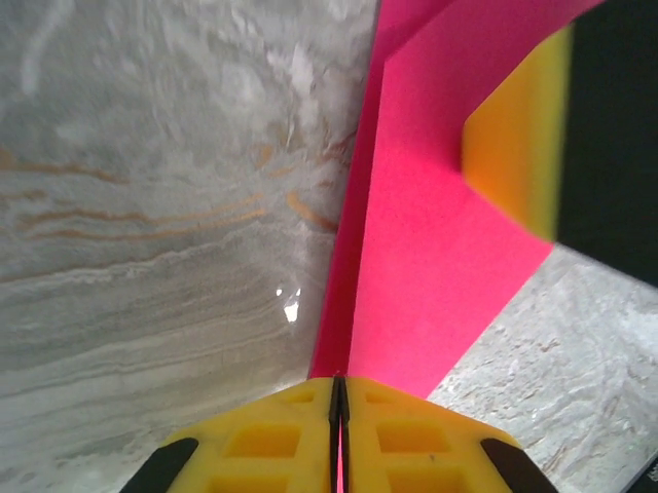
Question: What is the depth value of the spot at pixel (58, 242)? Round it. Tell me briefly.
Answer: From the viewpoint of this photo, the spot at pixel (58, 242) is 7 cm away.

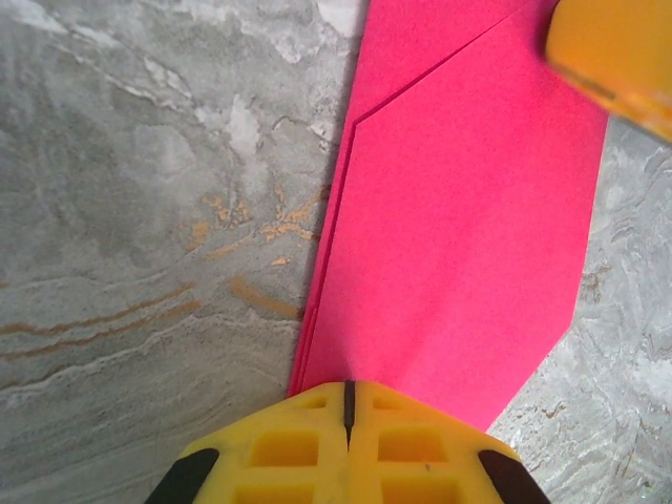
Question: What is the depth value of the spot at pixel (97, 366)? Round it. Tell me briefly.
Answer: From the viewpoint of this photo, the spot at pixel (97, 366) is 7 cm away.

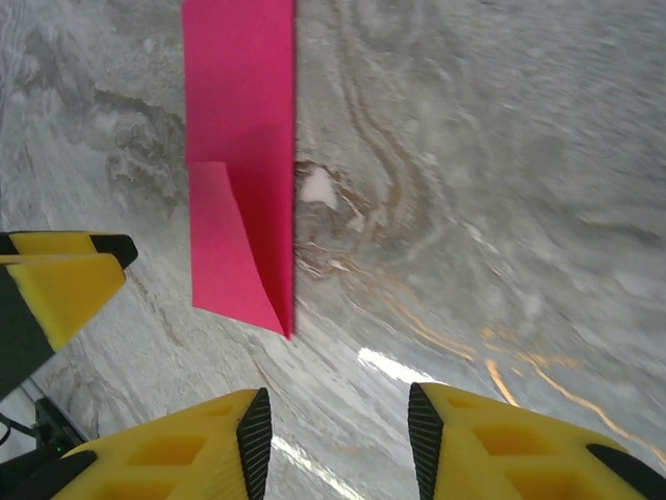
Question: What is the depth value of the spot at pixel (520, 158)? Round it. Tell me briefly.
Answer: From the viewpoint of this photo, the spot at pixel (520, 158) is 14 cm away.

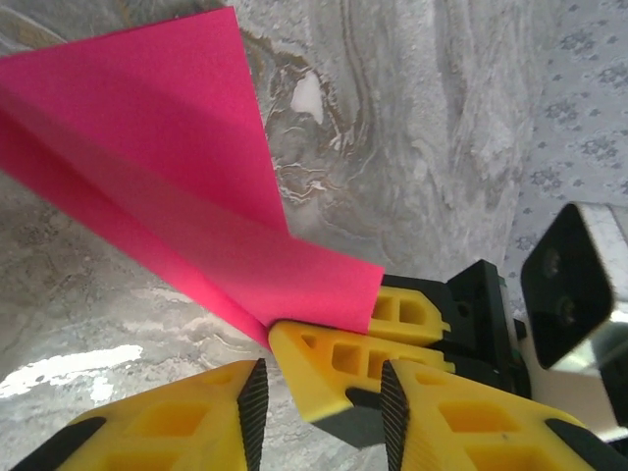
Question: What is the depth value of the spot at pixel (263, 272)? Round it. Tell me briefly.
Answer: From the viewpoint of this photo, the spot at pixel (263, 272) is 12 cm away.

